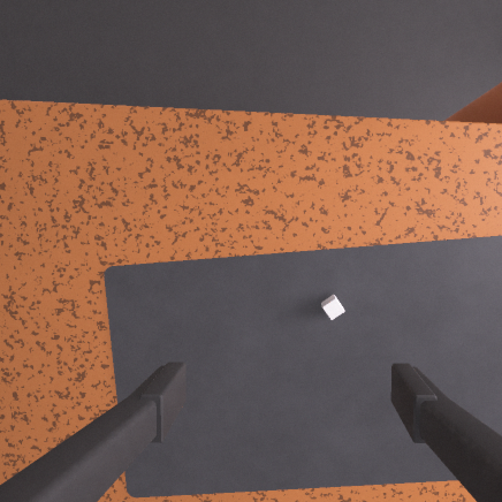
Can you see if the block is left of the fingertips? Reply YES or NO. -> NO
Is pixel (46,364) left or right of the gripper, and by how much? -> left by 0.308 m
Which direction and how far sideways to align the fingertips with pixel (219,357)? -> left by 0.088 m
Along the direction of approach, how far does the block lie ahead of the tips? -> approximately 0.230 m
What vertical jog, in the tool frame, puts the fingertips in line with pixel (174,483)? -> down by 0.277 m
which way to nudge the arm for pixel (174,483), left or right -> left
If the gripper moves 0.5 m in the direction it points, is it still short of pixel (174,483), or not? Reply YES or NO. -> NO
